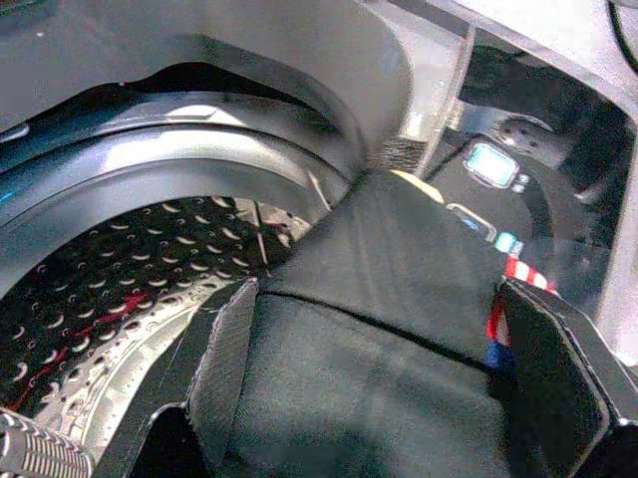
Operator: Which is the more distant of the surface at (x=429, y=461) and the surface at (x=125, y=374)?
Robot: the surface at (x=125, y=374)
Operator: I want to know how far the surface at (x=428, y=172) is from the camera. Report lengths in centimeters.
Robot: ~17.0 centimeters
Operator: depth check: the surface at (x=596, y=386) vs the perforated drum at (x=111, y=299), which is farther
Write "absent" for anything that's not in the picture.
Robot: the perforated drum at (x=111, y=299)
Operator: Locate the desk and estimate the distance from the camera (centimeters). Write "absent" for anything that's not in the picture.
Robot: absent
